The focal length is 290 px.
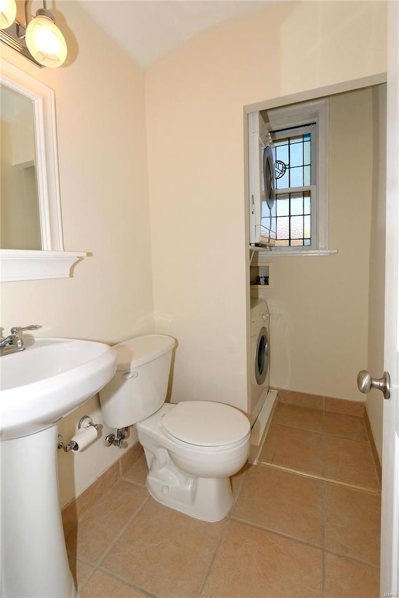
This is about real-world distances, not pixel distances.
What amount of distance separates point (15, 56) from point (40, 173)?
16.3 inches

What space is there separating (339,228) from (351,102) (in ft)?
3.04

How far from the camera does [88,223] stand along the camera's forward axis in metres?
1.45

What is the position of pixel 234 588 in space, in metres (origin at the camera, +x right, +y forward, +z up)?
(0.14, 1.13, -1.14)

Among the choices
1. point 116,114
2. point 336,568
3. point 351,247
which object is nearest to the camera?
point 336,568

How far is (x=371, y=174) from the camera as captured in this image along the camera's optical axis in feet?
6.99

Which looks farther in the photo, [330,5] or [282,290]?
[282,290]

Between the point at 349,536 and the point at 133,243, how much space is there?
1.87m

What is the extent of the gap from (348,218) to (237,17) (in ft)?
4.85

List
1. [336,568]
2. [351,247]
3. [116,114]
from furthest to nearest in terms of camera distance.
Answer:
[351,247]
[116,114]
[336,568]

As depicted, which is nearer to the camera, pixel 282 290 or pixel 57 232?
pixel 57 232

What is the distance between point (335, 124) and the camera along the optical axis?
224cm

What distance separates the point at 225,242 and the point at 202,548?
1.52 metres

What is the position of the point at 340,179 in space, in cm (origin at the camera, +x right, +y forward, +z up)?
(110, 225, 93)

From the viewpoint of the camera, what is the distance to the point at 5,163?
1087 mm

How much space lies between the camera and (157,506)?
4.99 feet

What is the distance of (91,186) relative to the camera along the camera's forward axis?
1.46m

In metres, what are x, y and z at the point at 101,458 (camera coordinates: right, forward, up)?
(-0.53, 1.57, -0.87)

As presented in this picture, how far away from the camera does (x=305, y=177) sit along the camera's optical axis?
248 centimetres

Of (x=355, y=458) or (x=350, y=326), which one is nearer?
(x=355, y=458)

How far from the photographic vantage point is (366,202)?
2.17 metres

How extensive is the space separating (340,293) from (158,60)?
6.83 feet

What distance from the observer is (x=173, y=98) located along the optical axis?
5.82ft
